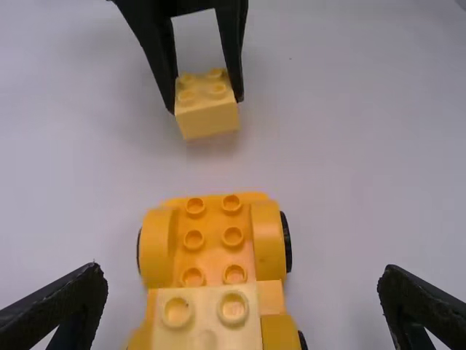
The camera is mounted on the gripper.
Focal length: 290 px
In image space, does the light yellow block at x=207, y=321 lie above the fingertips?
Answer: no
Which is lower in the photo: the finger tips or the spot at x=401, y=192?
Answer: the finger tips
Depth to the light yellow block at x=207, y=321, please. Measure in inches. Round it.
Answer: 3in
